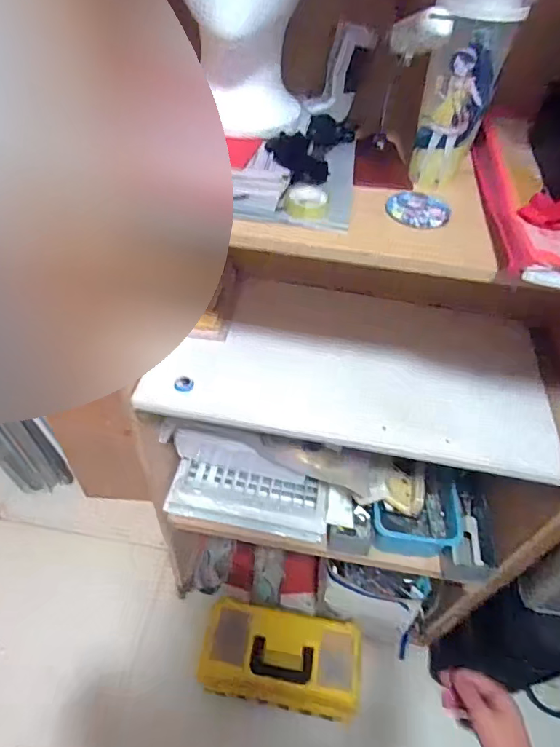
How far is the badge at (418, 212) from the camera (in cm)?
53.2
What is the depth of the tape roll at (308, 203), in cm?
51.5
